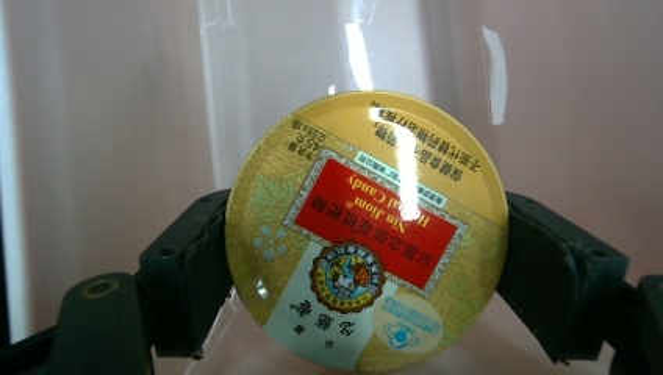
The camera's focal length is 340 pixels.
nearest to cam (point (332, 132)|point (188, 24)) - point (332, 132)
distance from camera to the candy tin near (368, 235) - 8.0cm
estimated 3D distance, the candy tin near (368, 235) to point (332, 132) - 2.5cm
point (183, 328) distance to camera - 6.6cm
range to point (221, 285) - 8.1cm
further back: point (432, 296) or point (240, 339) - point (240, 339)
